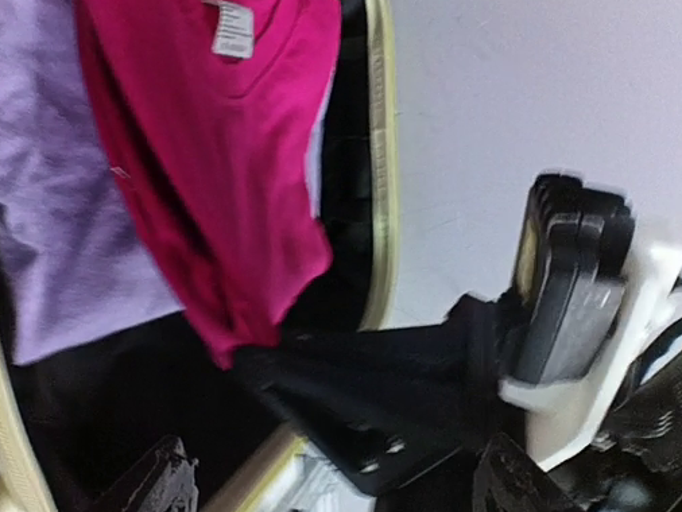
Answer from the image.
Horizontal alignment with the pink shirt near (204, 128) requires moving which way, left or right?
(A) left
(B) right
A
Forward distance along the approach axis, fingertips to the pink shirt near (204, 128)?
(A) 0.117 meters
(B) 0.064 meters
A
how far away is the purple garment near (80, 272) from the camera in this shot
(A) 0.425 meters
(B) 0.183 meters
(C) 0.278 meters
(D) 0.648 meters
B
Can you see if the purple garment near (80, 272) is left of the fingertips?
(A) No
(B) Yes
B
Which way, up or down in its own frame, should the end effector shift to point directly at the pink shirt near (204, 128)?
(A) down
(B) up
B
